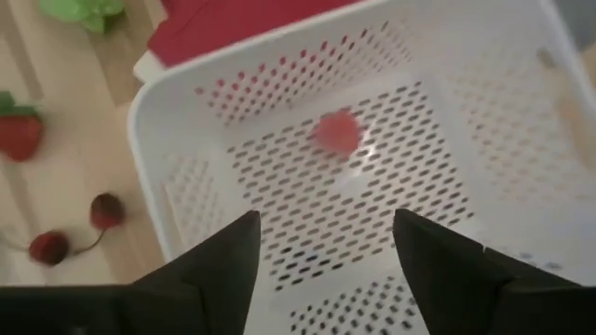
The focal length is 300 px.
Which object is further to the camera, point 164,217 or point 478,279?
point 164,217

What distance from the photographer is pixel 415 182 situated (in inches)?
8.48

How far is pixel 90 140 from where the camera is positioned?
8.34 inches

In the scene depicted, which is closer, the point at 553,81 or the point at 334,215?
the point at 553,81

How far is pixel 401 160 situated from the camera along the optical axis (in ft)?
0.71

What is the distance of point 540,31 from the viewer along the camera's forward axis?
6.00 inches

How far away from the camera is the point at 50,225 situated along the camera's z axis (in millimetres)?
207

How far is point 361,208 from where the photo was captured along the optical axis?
0.21 meters

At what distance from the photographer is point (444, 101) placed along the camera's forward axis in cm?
22.0

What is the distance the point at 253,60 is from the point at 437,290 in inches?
5.11

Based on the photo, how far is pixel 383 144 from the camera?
216mm

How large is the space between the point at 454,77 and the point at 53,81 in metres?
0.29

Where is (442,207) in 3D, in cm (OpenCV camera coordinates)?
(10.2, 2.7, 21.4)

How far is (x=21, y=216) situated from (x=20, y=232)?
0.035 ft

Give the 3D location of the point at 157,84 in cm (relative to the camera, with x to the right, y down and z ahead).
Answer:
(-6.6, -4.0, 14.0)

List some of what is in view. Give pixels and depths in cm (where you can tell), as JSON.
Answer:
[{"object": "tupperware", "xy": [178, 140]}, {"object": "cherries", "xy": [107, 211], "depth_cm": 19.5}]

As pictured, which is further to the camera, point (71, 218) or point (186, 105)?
point (71, 218)

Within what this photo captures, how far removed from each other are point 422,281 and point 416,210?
0.14 m
